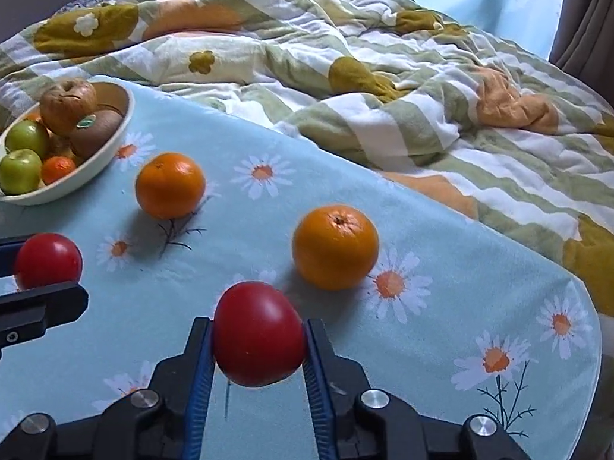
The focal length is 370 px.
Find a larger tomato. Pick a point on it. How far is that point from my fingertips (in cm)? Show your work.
Where the fingertips would meet: at (258, 339), depth ≈ 12.9 cm
Larger tomato: at (259, 346), depth ≈ 10.3 cm
Forward = object depth - fingertip depth = 10.3 - 12.9 = -2.6 cm
Right of the fingertips ≈ 0.0 cm
Down from the fingertips ≈ -0.5 cm
Distance = √(forward² + right² + down²) = √((-2.6)² + 0.0² + (-0.5)²) = 2.6 cm
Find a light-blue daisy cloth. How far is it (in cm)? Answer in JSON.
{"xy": [460, 321], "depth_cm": 22.4}
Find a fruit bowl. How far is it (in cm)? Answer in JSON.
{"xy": [113, 96], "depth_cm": 39.7}
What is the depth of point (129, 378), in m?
0.227
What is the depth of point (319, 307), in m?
0.245
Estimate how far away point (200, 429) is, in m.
0.077
